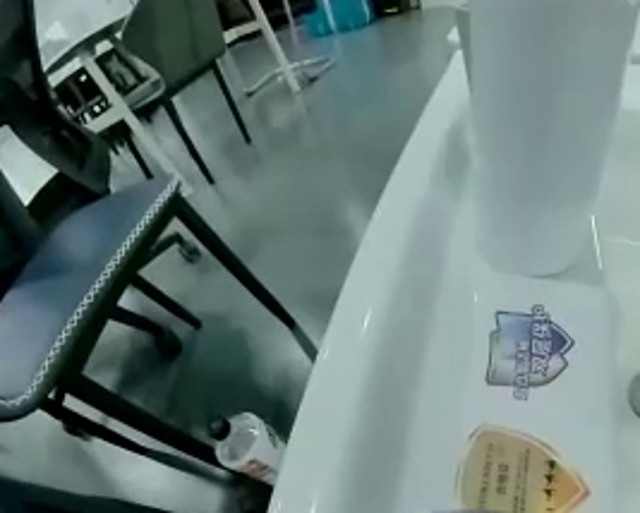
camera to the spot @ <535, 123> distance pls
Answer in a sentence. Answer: The spot @ <535, 123> lies at roughly 111 millimeters from the camera.
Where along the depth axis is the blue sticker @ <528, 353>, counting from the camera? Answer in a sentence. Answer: In camera coordinates, the blue sticker @ <528, 353> has a depth of 123 millimeters.
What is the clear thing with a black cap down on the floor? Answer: A bottle
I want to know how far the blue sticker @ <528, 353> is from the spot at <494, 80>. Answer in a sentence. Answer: The Euclidean distance from the blue sticker @ <528, 353> to the spot at <494, 80> measures 100 millimeters.
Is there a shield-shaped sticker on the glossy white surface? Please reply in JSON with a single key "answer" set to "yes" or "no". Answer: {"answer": "yes"}
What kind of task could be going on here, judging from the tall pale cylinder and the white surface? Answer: Possibly handling or placing the pale cylinder
